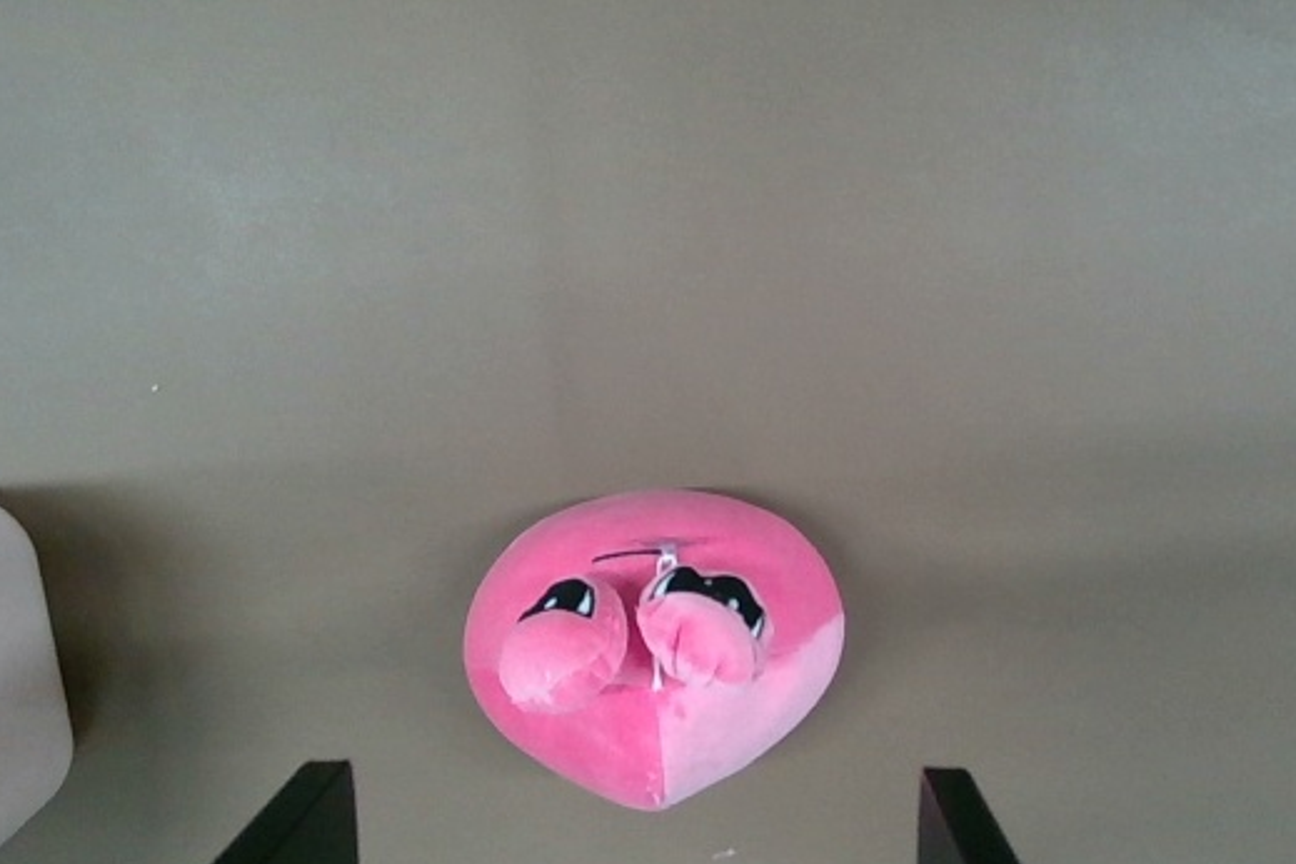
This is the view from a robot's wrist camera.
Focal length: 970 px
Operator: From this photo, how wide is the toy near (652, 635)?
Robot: 16 centimetres.
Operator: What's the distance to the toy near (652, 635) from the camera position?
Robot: 38 centimetres.
